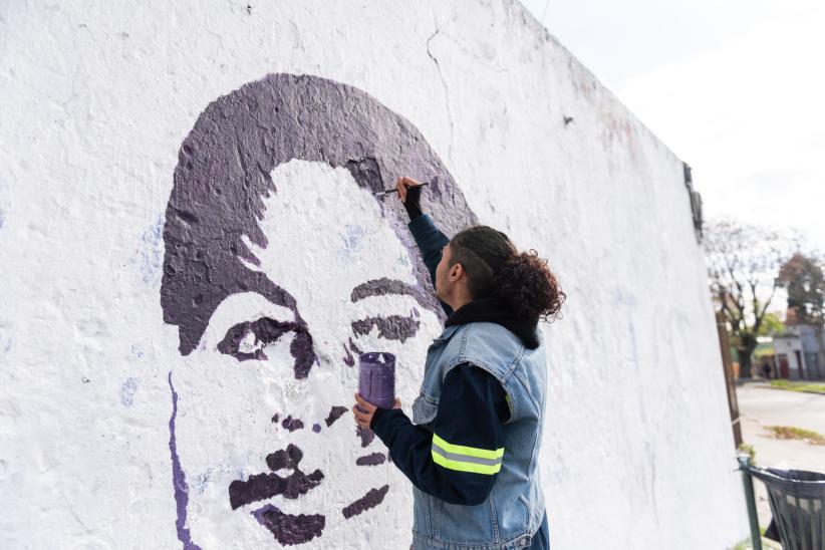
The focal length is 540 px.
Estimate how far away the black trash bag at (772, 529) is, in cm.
298.8
